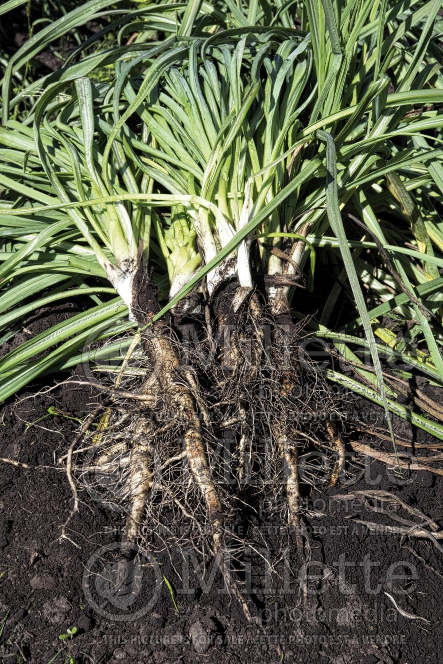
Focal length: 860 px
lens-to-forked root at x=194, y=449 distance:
696 millimeters.
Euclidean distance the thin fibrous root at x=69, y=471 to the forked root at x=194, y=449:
104 millimeters.
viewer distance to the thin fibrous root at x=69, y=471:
703 millimeters.
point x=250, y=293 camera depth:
733 millimeters.
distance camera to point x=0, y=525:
708 millimeters.
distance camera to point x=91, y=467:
716 millimeters.
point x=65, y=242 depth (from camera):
816 millimeters.
